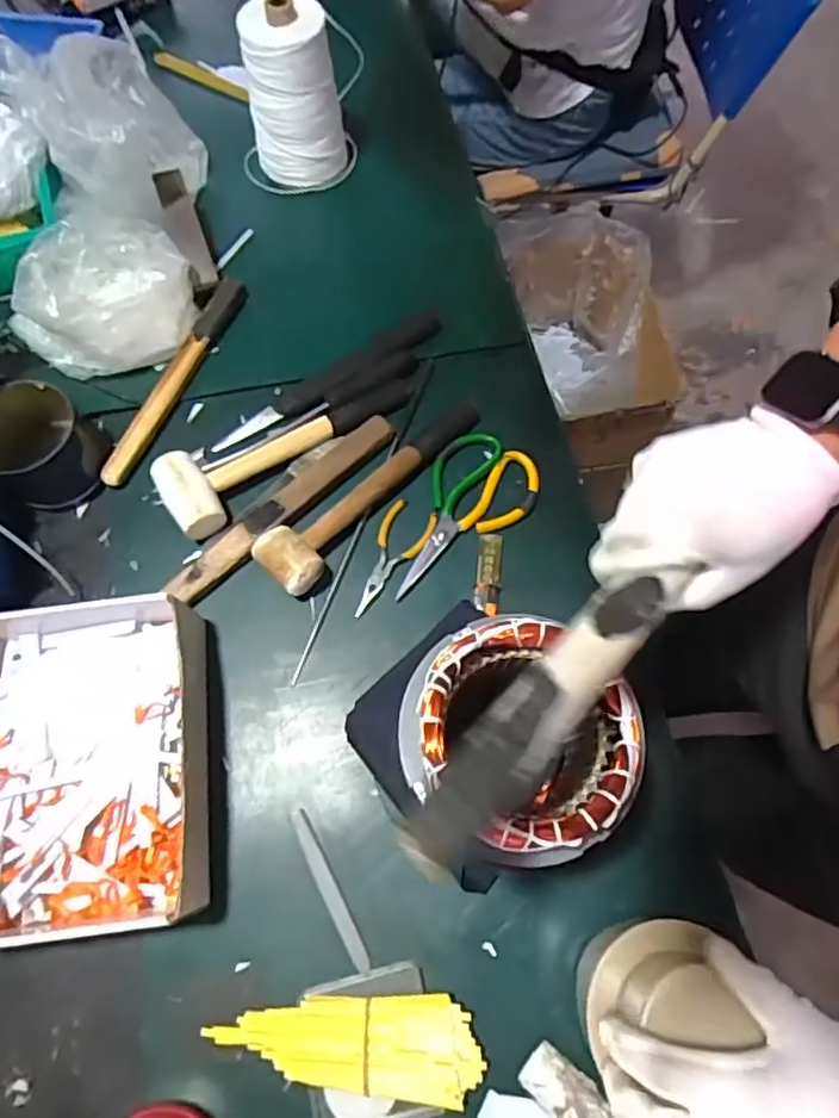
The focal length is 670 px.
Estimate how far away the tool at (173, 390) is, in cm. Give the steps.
Edges: (239, 281), (108, 487)
True size across the line of sight: about 25.4 cm
Apparent size = sqrt((239 - 108)^2 + (487 - 281)^2) = 244 px
Distance = focal length * true size / apparent size = 670 * 25.4 / 244 = 69.7 cm
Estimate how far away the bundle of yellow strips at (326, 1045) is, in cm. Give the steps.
Edges: (201, 1027), (485, 1074)
True size across the line of sight: about 20.7 cm
Apparent size = sqrt((485 - 201)^2 + (1074 - 1027)^2) = 288 px
Distance = focal length * true size / apparent size = 670 * 20.7 / 288 = 48.2 cm
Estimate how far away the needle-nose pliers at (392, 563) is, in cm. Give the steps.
Edges: (431, 513), (363, 614)
True size across the line of sight: about 11.3 cm
Apparent size = sqrt((431 - 363)^2 + (614 - 513)^2) = 122 px
Distance = focal length * true size / apparent size = 670 * 11.3 / 122 = 62.1 cm
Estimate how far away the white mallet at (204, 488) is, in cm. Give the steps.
Edges: (181, 531), (412, 378)
True size across the line of sight: about 27.1 cm
Apparent size = sqrt((412 - 181)^2 + (531 - 378)^2) = 277 px
Distance = focal length * true size / apparent size = 670 * 27.1 / 277 = 65.5 cm
